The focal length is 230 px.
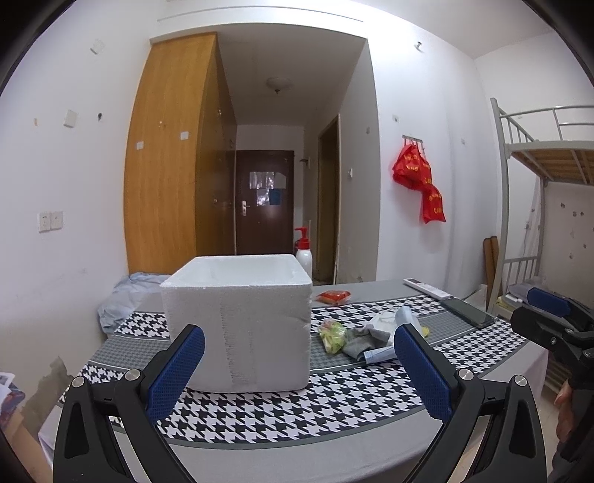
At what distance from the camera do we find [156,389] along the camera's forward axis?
6.1 centimetres

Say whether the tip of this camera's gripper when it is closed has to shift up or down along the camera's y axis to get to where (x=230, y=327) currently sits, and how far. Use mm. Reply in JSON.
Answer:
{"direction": "down", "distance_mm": 45}

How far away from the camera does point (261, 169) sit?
3800mm

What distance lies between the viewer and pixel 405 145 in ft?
4.726

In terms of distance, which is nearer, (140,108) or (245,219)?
(140,108)

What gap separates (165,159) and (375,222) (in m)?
1.573

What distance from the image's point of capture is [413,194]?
153.1cm

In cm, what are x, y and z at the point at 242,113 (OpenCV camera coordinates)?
(-90.9, -233.0, 306.3)

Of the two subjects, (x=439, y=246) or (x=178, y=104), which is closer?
(x=178, y=104)

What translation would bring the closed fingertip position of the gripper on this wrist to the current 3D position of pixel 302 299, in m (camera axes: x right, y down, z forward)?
(0.005, 0.011, 0.124)

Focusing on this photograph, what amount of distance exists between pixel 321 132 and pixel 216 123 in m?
1.471

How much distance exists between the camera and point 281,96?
8.253ft

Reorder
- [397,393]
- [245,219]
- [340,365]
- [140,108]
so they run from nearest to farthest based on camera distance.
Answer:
[397,393] → [340,365] → [140,108] → [245,219]

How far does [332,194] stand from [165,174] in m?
2.116

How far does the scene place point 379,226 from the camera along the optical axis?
1549 millimetres

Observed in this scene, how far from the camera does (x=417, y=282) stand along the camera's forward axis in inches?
27.34

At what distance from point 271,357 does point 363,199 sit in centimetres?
170.0

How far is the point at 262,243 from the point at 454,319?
12.413 feet

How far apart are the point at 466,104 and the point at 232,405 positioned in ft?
9.194

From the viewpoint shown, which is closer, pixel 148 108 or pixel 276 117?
pixel 148 108

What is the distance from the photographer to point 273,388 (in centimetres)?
27.5

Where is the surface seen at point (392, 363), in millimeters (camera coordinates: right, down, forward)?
(158, 177, 332)

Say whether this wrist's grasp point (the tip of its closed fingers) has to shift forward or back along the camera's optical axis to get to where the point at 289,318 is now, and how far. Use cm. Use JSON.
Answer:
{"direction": "forward", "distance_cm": 12.6}

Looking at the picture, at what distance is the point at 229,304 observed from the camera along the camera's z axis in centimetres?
24.0

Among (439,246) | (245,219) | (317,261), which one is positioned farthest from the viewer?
(245,219)

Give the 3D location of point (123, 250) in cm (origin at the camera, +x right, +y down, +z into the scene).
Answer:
(-127.7, -6.1, 130.7)

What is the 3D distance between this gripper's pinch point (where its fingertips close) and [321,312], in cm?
42.7
